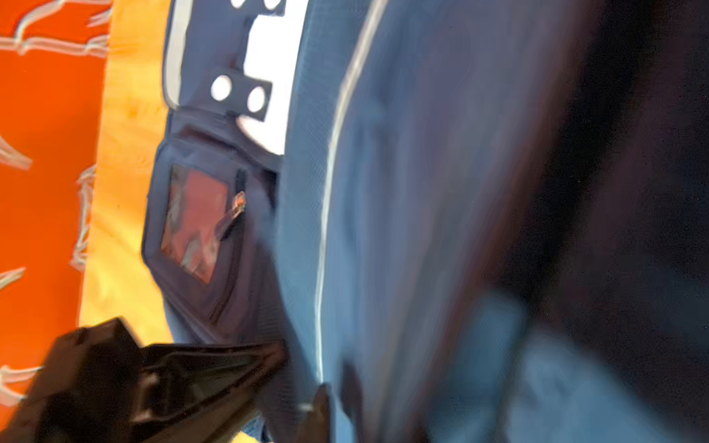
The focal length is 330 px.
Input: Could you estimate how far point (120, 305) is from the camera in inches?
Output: About 19.2 in.
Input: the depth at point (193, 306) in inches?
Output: About 10.1 in.
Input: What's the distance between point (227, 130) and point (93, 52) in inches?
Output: About 19.9 in.
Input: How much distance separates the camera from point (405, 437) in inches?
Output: About 2.8 in.
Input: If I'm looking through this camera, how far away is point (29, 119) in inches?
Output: About 19.7 in.
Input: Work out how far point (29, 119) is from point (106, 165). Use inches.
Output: About 4.9 in.
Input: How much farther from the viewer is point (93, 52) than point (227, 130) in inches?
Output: About 12.3 in.
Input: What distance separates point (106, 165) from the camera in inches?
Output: About 20.3 in.
